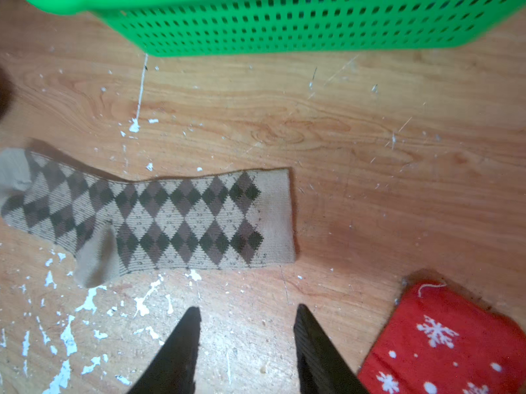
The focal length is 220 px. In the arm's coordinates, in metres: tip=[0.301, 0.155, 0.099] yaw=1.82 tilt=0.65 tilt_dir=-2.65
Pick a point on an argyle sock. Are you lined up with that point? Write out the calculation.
Argyle sock: pixel (207, 222)
Going straight down, the gripper lands at: (269, 278)
Error right in the image ~ -0.053 m
Error up in the image ~ 0.042 m
Image right, in the arm's axes = (cos(yaw), sin(yaw)) = (cos(1.82), sin(1.82)) = (-0.247, 0.969)
Image up, in the arm's axes = (-sin(yaw), cos(yaw)) = (-0.969, -0.247)
Move = error right * image right + error up * image up = -0.053 * (-0.247, 0.969) + 0.042 * (-0.969, -0.247) = (-0.028, -0.062) m
Target = tip + move = (0.301, 0.155) + (-0.028, -0.062) = (0.273, 0.093) m
Distance to move = sqrt((-0.028)**2 + (-0.062)**2) = 0.068 m
Lined up (within 0.02 m)? 0.068 >= 0.02, so no
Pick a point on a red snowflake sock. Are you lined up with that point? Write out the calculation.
Red snowflake sock: pixel (446, 346)
Going straight down, the gripper lands at: (269, 278)
Error right in the image ~ 0.118 m
Error up in the image ~ -0.035 m
Image right, in the arm's axes = (cos(yaw), sin(yaw)) = (cos(1.82), sin(1.82)) = (-0.247, 0.969)
Image up, in the arm's axes = (-sin(yaw), cos(yaw)) = (-0.969, -0.247)
Move = error right * image right + error up * image up = 0.118 * (-0.247, 0.969) + (-0.035) * (-0.969, -0.247) = (0.005, 0.123) m
Target = tip + move = (0.301, 0.155) + (0.005, 0.123) = (0.306, 0.278) m
Distance to move = sqrt(0.005**2 + 0.123**2) = 0.123 m
Lined up (within 0.02 m)? 0.123 >= 0.02, so no
